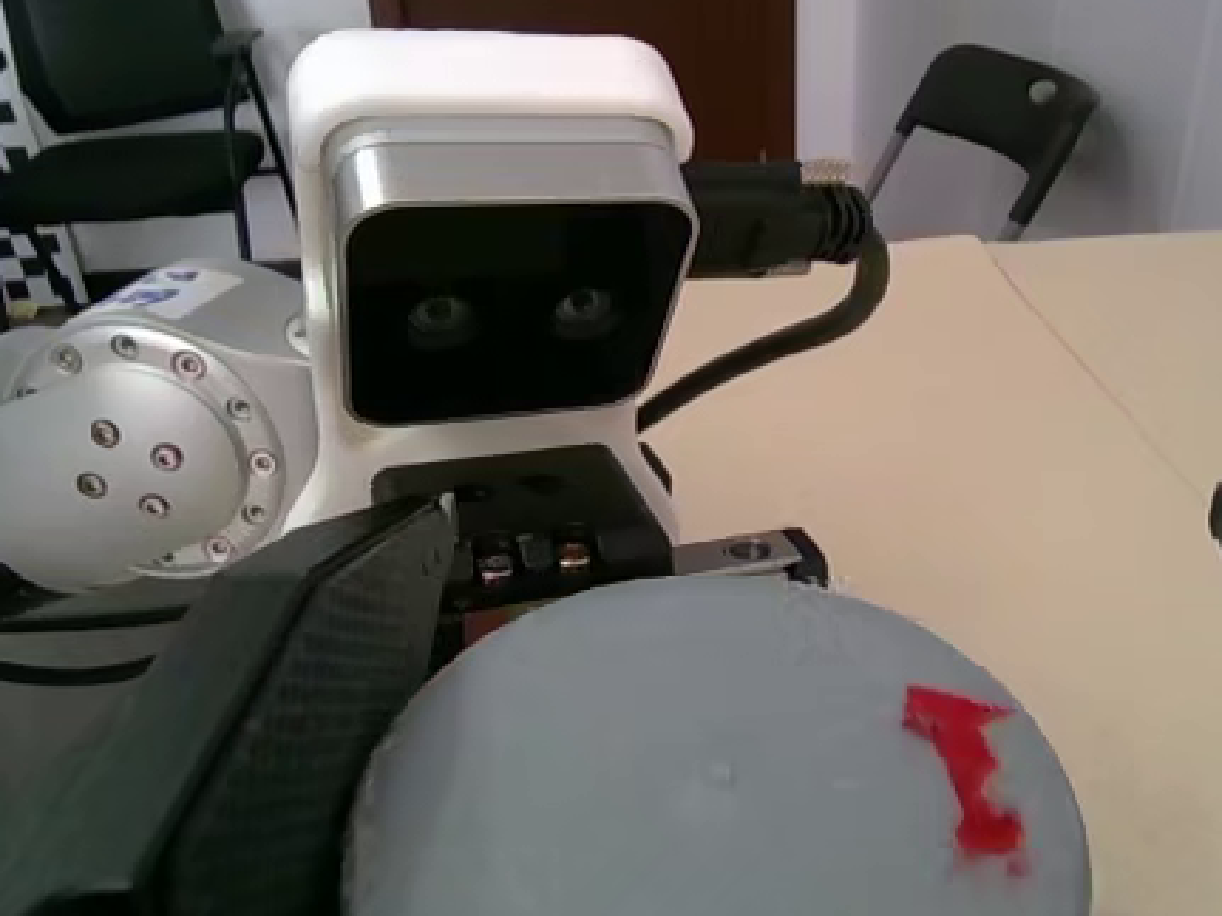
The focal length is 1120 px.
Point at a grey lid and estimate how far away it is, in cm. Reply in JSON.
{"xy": [662, 880], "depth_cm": 6.8}
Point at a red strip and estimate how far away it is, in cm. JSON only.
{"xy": [937, 716], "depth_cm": 7.9}
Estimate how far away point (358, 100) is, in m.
0.13
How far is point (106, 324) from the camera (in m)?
0.21
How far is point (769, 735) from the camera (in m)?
0.08
